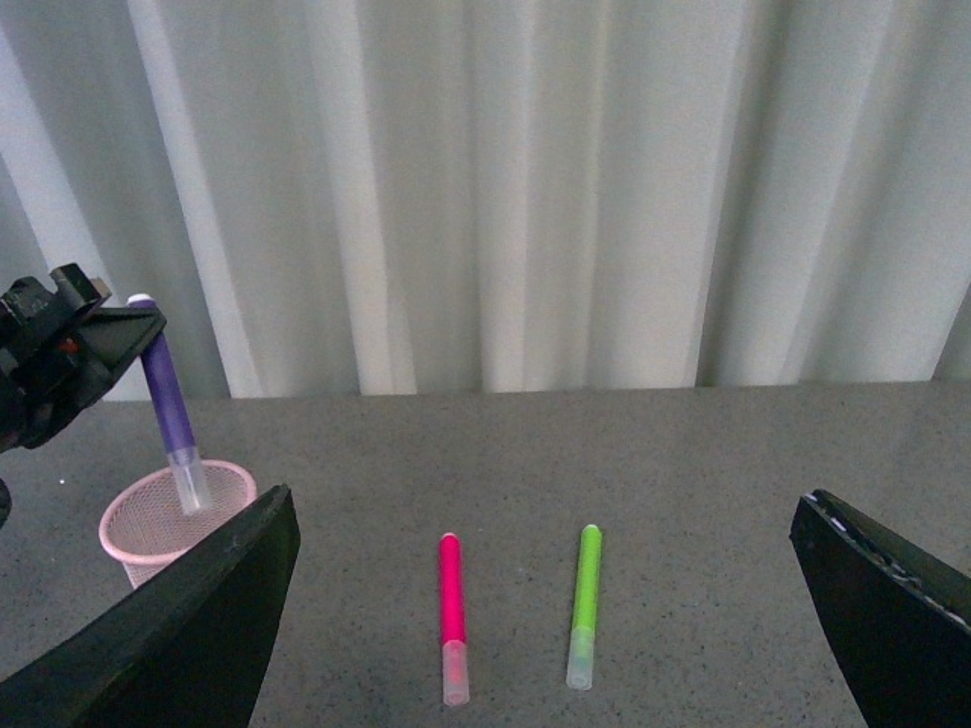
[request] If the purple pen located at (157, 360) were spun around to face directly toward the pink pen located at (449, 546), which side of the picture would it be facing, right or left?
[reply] right
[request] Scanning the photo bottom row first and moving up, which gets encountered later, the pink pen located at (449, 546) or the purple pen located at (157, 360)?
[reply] the purple pen
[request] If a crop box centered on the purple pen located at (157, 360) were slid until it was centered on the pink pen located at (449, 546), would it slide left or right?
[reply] right
